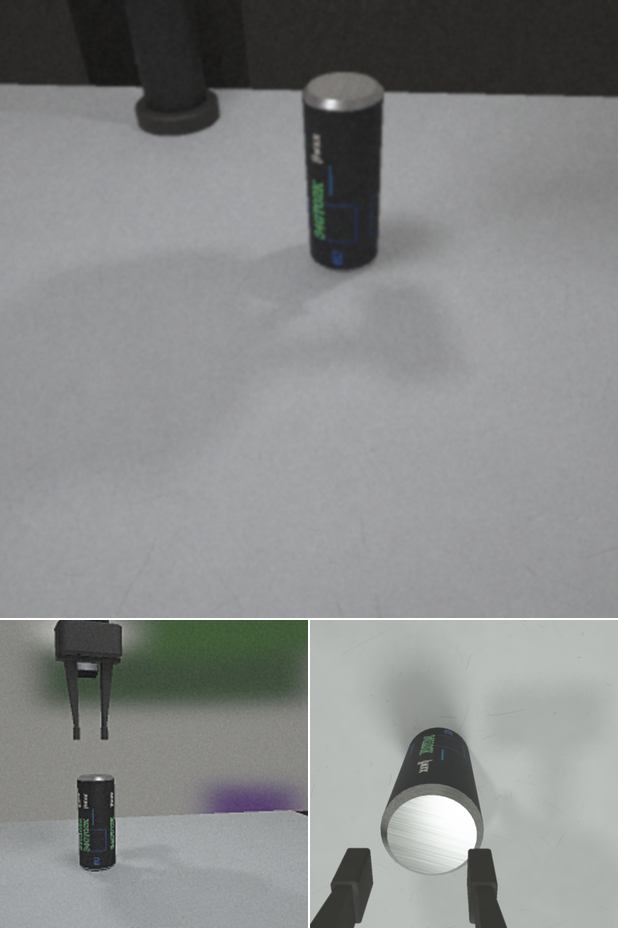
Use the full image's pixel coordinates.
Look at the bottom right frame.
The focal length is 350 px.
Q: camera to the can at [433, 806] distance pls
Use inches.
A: 6.7 inches, roughly.
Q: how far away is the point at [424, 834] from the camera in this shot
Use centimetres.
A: Looks like 17.5 centimetres.
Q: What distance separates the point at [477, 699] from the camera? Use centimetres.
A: It's roughly 28.6 centimetres from the lens.
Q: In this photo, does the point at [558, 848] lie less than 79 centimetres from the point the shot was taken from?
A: Yes.
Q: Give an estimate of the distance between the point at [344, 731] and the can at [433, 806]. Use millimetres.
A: roughly 156 millimetres
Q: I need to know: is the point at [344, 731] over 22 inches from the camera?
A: No.
